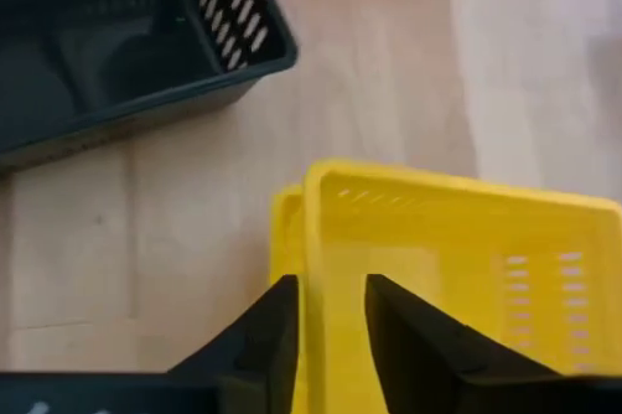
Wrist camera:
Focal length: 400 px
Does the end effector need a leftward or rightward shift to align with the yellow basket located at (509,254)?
Right
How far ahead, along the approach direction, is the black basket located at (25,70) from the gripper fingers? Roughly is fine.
Approximately 0.09 metres
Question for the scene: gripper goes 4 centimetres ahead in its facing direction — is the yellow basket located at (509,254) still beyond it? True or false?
True
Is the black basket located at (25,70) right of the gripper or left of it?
Left
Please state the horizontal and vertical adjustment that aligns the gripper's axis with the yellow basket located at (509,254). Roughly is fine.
0.10 metres to the right and 0.03 metres down
